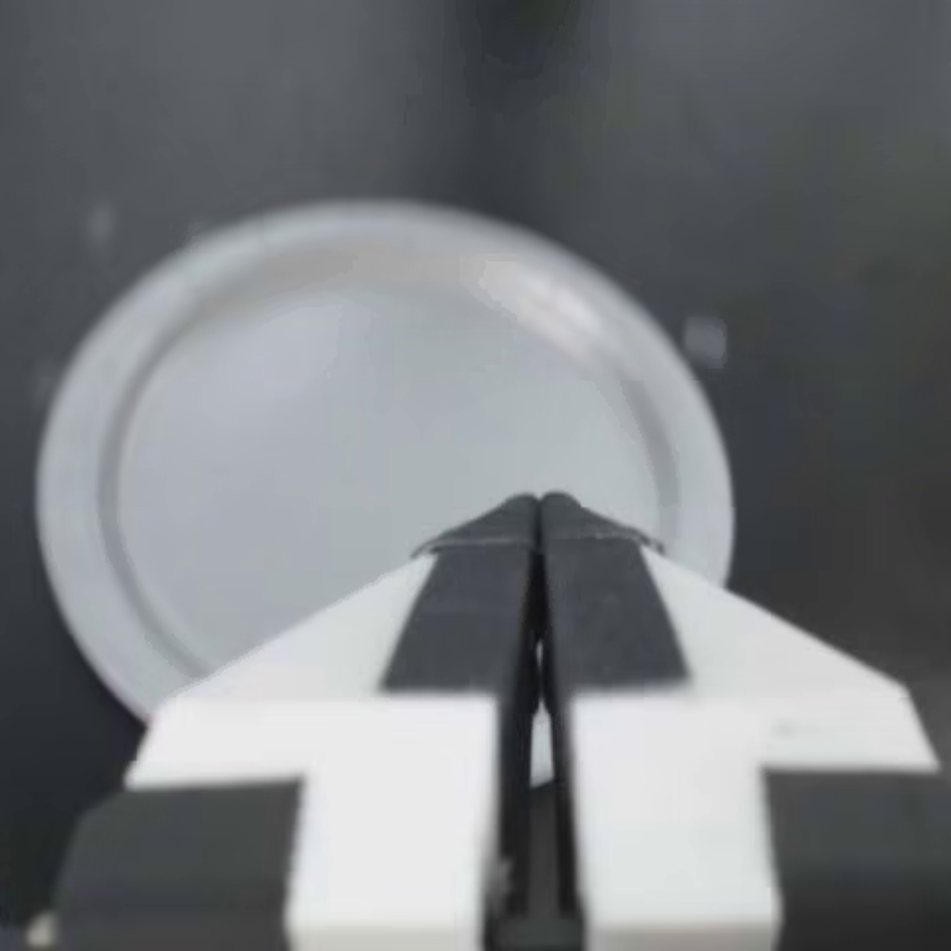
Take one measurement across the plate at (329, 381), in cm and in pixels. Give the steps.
Physical span ≈ 25.9 cm
Opposite edges: (37, 505), (676, 354)
Span in pixels = √((676 - 37)² + (505 - 354)²) = 657 px
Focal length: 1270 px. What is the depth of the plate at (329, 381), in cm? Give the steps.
Depth = focal length · physical span / span in pixels = 1270 · 25.9 / 657 = 50.1 cm
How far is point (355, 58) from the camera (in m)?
0.601
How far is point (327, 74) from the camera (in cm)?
59.3
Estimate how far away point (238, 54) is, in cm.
58.7
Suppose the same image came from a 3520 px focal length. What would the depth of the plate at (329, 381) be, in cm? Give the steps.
Depth = focal length · physical span / span in pixels = 3520 · 25.9 / 657 = 138.8 cm
